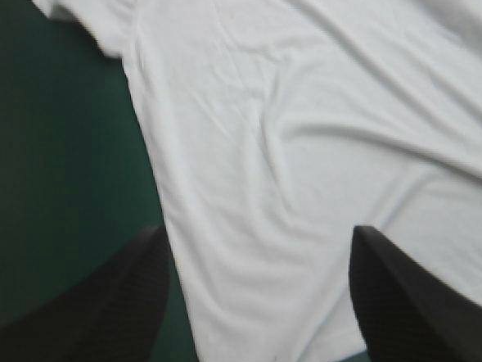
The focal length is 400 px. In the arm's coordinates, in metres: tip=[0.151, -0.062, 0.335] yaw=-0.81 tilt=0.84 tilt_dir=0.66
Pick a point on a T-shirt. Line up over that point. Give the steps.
T-shirt: pixel (327, 119)
Spot straight below the gripper: (231, 324)
Offset right in the image: about 0.109 m
Offset up in the image: about 0.213 m
Image right, in the arm's axes = (cos(yaw), sin(yaw)) = (cos(-0.81), sin(-0.81)) = (0.689, -0.724)
Image up, in the arm's axes = (-sin(yaw), cos(yaw)) = (0.724, 0.689)
Move = offset right * image right + offset up * image up = 0.109 * (0.689, -0.724) + 0.213 * (0.724, 0.689) = (0.229, 0.068) m
Goal = tip + move = (0.151, -0.062) + (0.229, 0.068) = (0.380, 0.006) m
Distance to move = sqrt(0.229^2 + 0.068^2) = 0.239 m
Lined up before moving (within 0.02 m)? 0.239 >= 0.02, so no
